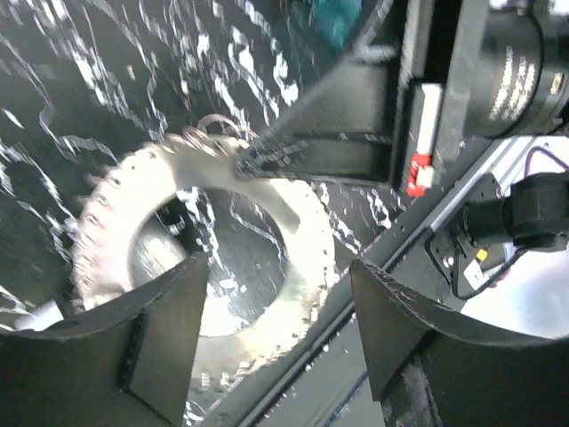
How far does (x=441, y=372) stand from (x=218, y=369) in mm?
152

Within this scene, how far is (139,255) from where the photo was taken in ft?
0.970

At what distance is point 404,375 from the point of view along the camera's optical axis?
9.2 centimetres

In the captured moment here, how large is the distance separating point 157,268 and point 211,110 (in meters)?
0.162

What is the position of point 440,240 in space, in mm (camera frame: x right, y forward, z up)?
(206, 460, -32)

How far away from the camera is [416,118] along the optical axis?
0.478 ft

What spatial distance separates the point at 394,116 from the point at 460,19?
44 mm

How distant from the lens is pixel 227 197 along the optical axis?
0.341m

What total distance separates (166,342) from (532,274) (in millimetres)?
643

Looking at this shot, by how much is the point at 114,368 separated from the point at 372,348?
0.270 feet

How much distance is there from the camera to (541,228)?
37.8 centimetres

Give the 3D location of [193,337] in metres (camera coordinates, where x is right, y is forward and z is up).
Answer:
(-0.035, 0.131, -0.046)

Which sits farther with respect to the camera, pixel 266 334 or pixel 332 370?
pixel 332 370

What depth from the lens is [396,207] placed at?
0.444 metres

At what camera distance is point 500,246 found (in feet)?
1.740

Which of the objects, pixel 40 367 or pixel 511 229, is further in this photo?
pixel 511 229

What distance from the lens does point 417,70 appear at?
14.5cm

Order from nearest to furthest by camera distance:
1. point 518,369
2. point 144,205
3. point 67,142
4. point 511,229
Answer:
point 518,369 → point 144,205 → point 67,142 → point 511,229

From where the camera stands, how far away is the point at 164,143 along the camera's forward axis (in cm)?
18.6

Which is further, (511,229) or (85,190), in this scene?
(511,229)

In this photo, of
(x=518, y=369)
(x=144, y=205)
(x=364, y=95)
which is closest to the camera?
(x=518, y=369)

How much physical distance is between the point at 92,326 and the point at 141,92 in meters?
0.295

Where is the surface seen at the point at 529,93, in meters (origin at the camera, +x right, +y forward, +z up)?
(0.105, 0.148, 0.053)
